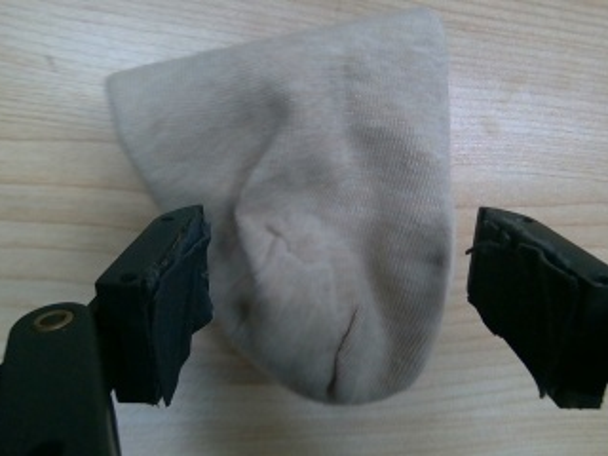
the depth at the spot at (561, 251)? Measure in meters. Maybe 0.077 metres.
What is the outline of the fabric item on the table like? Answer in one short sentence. It is roughly triangular, with a wide top edge and a rounded bottom end.
Where along the depth axis is the cream sock at pixel (314, 219), counting from the camera? Measure in meters. Depth: 0.110 metres.
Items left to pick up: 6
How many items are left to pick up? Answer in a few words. 6 items
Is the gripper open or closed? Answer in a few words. It is open.
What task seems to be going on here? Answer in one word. Grasping
Depth to the spot at (221, 94), please. Measure in meters. 0.099 metres or so.
Length of the straight line joining the cream sock at pixel (314, 219) and the spot at (308, 84)? Measure in meters. It comes to 0.034 metres.
